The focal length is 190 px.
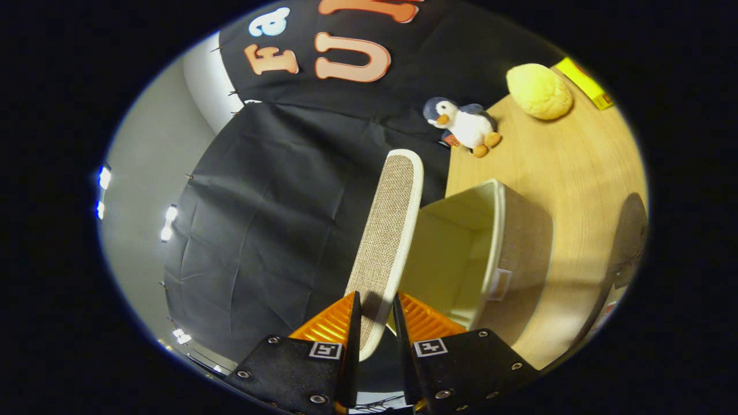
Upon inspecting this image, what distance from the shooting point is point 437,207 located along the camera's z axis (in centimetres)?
33.6

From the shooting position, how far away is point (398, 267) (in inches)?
5.10

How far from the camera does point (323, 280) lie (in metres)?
0.800

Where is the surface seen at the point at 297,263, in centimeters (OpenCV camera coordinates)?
(-35.1, 25.2, 79.3)

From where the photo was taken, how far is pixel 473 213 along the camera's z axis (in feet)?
1.037

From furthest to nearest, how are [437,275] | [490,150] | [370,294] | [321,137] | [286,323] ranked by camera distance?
[321,137] > [286,323] > [490,150] > [437,275] > [370,294]

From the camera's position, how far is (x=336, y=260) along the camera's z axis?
839mm

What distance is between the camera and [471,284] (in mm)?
346

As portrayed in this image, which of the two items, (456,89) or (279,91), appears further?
(279,91)

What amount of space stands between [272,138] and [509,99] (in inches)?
45.61

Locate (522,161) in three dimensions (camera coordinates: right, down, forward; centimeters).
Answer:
(34.0, -14.2, 32.0)

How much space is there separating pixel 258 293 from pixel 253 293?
27 millimetres

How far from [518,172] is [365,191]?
72.8 cm

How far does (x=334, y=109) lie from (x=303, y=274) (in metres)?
1.033

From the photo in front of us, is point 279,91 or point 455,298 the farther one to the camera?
point 279,91

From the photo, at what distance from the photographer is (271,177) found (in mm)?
855

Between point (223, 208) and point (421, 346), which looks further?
point (223, 208)

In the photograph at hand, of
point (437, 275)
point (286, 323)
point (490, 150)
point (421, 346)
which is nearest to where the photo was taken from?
point (421, 346)

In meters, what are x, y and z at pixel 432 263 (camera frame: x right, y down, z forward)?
(0.115, 0.111, 0.354)

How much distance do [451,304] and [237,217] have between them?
0.965 metres

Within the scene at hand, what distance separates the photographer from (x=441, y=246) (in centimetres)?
36.7

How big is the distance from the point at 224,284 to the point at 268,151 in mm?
851

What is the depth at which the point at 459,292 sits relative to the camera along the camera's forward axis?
14.45 inches
